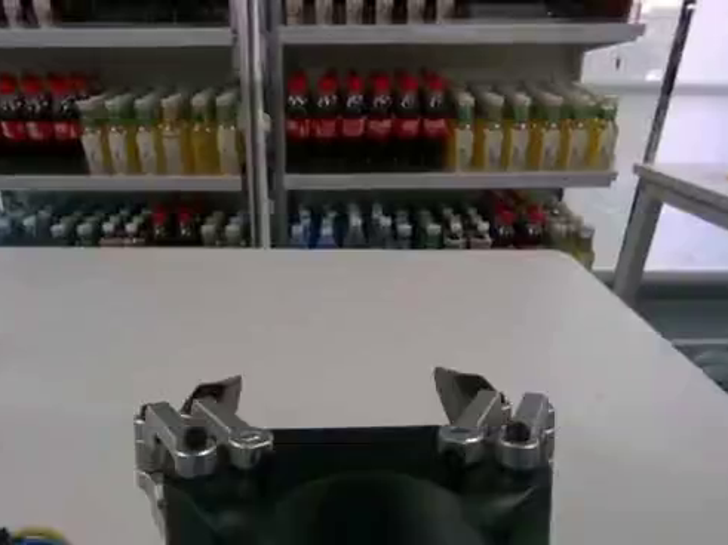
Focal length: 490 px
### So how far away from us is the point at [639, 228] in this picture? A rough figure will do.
about 122 cm

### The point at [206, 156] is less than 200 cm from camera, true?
yep

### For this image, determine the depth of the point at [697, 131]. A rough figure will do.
about 191 cm

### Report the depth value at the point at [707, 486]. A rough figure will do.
about 31 cm

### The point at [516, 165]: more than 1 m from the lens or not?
yep

